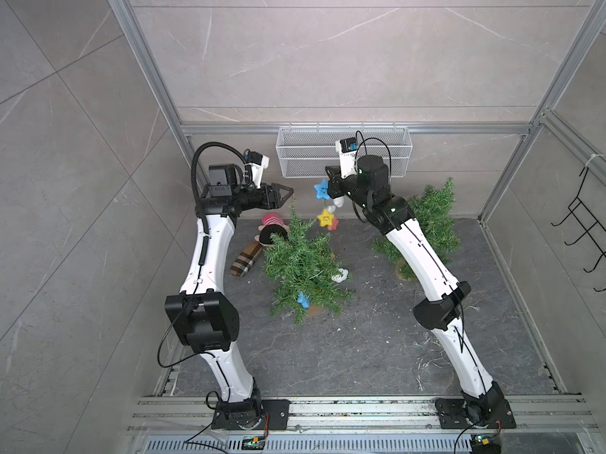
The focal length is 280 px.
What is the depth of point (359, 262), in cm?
109.8
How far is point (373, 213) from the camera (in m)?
0.60
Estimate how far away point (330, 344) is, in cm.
87.7
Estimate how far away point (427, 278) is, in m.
0.58
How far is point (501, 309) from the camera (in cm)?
95.9
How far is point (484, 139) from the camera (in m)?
0.99
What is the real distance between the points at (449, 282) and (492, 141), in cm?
67.3
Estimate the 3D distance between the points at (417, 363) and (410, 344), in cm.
6.3
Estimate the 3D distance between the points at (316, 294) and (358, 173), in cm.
35.6
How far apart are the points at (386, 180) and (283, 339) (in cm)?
60.5
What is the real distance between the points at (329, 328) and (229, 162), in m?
0.59
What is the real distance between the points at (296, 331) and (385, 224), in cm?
51.6
